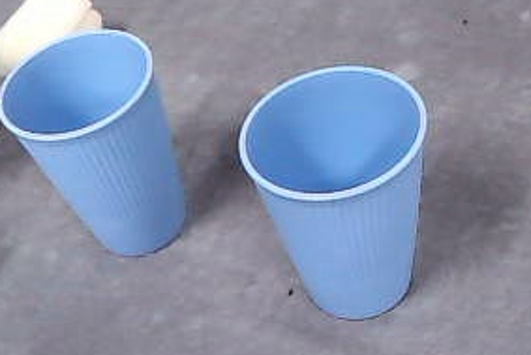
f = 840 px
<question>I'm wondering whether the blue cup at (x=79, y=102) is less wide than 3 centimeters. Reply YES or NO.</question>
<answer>NO</answer>
